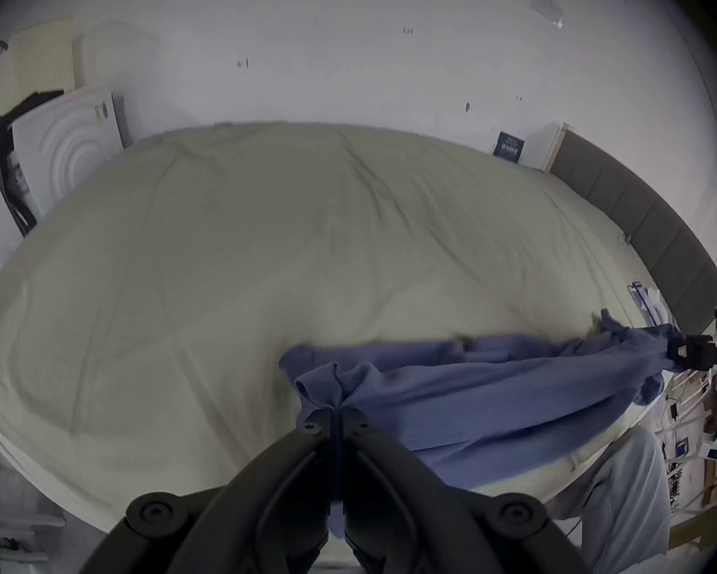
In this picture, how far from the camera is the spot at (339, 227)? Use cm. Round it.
33 cm
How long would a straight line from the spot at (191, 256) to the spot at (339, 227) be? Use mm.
191 mm
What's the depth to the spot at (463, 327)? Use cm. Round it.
25 cm
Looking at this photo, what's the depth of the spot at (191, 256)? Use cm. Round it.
25 cm
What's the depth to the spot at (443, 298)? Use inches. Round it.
11 in
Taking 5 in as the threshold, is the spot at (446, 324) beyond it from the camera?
yes
